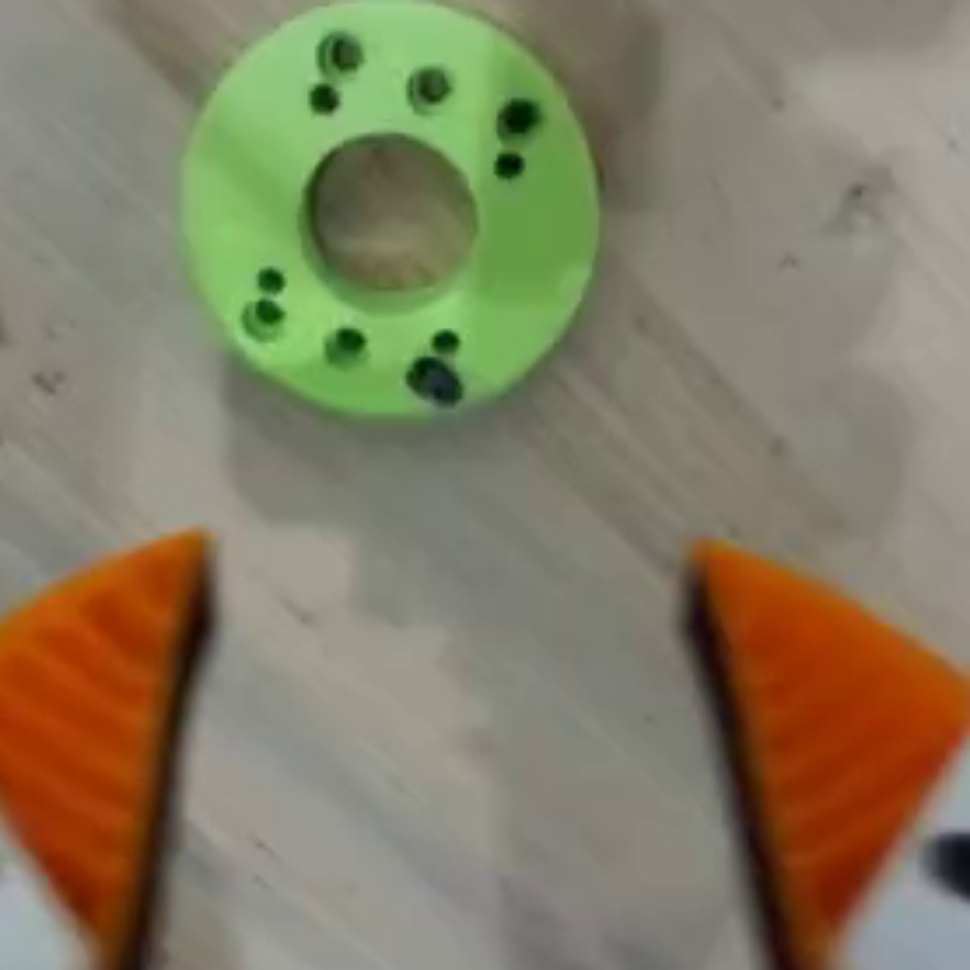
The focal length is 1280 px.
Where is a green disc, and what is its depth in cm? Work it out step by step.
Location: (379, 68)
Edge pixels: (183, 210), (597, 210)
Apparent size = 597 - 183 = 414 px
Actual size ~ 8.7 cm
Depth = focal length * actual size / apparent size = 1280 * 8.7 / 414 = 26.9 cm
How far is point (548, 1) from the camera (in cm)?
26.8
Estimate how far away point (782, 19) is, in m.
0.268
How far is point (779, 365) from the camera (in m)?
0.299
